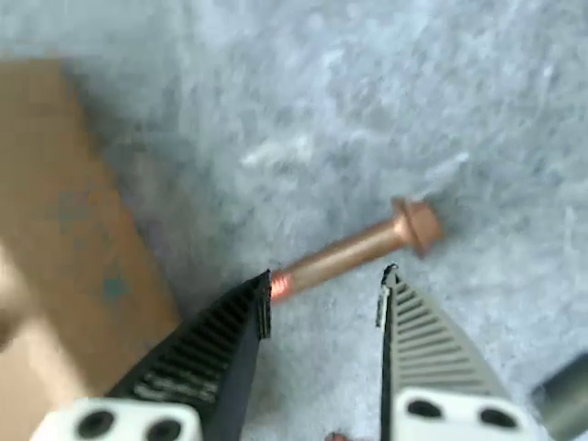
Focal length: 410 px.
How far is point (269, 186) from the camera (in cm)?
12.6
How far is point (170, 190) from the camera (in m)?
0.129
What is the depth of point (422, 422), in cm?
7.3
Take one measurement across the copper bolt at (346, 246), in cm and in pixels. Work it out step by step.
True size ≈ 4.7 cm
Edges: (293, 263), (437, 218)
Size in pixels = √((437 − 293)² + (263 − 218)²) = 151 px
